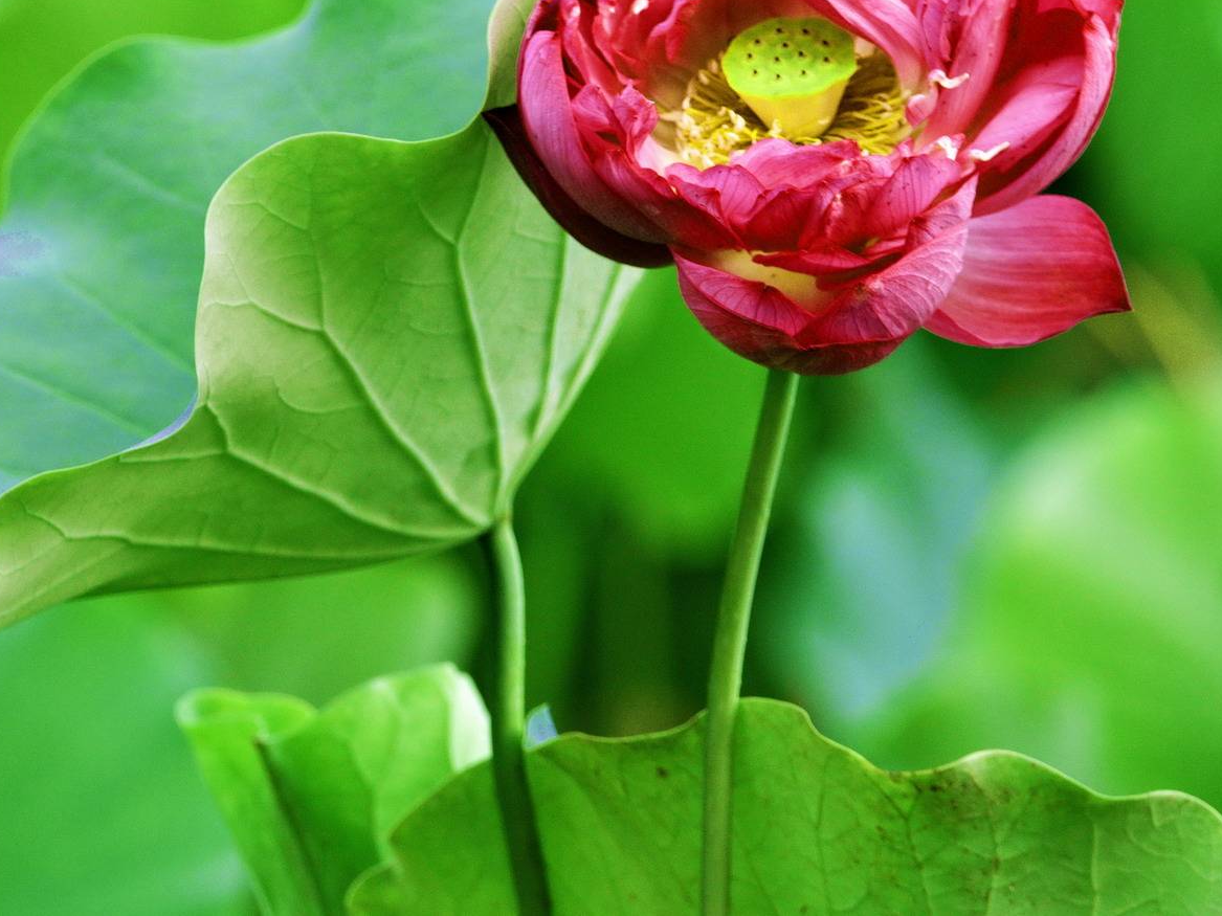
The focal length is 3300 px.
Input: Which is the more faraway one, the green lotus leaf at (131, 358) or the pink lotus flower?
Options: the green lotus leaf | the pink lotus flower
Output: the green lotus leaf
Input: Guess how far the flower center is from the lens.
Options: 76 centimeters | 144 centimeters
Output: 76 centimeters
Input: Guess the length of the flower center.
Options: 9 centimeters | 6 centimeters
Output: 6 centimeters
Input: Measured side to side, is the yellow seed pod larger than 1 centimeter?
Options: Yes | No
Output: Yes
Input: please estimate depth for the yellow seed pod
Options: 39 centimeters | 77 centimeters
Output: 77 centimeters
